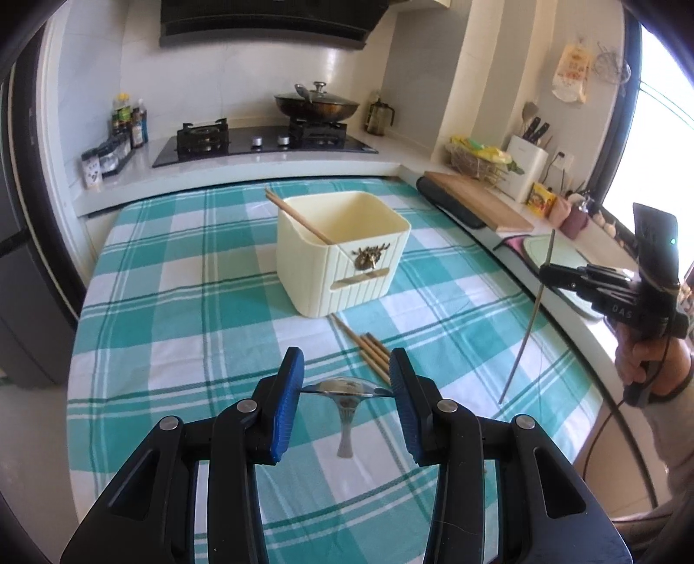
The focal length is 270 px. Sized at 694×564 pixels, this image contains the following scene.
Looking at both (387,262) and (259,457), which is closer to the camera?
(259,457)

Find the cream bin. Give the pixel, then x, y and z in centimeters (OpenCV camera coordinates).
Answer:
(343, 256), at (-0.2, -3.6, 31.7)

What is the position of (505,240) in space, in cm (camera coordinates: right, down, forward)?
(37.8, -11.1, 54.3)

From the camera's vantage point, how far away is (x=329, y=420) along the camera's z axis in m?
0.276

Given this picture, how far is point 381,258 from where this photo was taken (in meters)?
0.359

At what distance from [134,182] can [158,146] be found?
387mm

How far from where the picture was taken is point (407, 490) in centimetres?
22.2

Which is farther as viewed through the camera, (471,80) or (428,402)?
(471,80)

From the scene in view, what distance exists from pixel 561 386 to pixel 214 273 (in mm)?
641

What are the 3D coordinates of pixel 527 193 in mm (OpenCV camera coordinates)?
(727, -375, 842)

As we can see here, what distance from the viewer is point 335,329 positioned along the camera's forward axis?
371mm

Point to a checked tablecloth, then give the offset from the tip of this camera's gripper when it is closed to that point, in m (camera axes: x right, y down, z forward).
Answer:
(182, 313), offset (-0.236, 0.003, 0.208)

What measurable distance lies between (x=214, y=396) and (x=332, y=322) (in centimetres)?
19.0

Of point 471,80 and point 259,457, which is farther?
point 471,80

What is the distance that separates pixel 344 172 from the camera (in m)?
0.769

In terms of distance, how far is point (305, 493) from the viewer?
0.209 metres

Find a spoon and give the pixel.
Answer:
(345,391)

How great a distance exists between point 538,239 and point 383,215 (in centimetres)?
50.5

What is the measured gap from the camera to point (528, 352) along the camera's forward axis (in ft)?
1.285

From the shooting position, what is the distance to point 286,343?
34.1 cm
